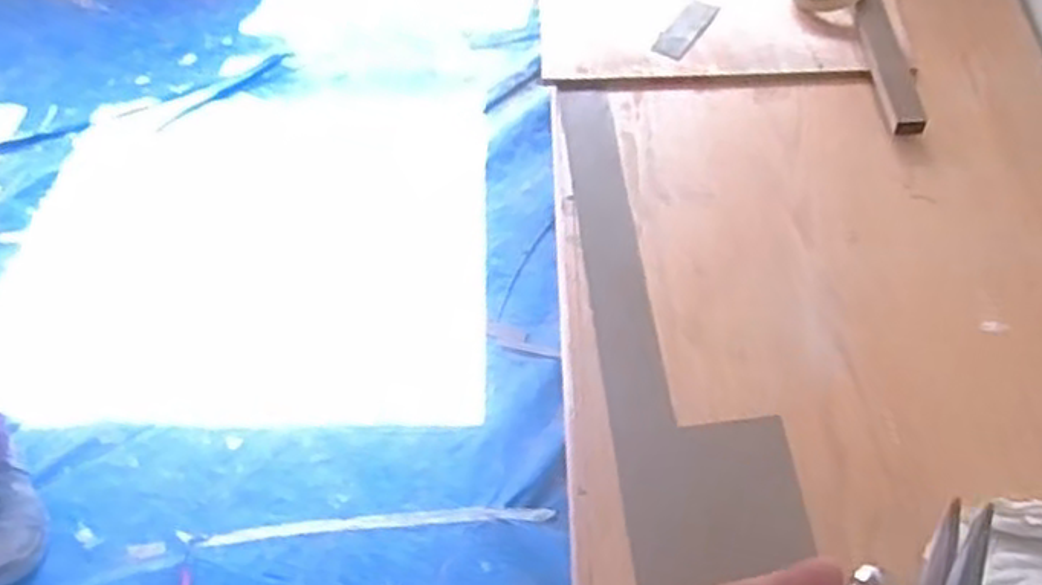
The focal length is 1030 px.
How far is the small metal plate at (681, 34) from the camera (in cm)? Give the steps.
Edge pixels: (709, 3), (662, 57)
Physical size ≈ 9.2 cm
Size in pixels = √((709 - 662)² + (57 - 3)²) = 72 px
Distance = focal length × physical size / size in pixels = 1030 × 9.2 / 72 = 131.6 cm
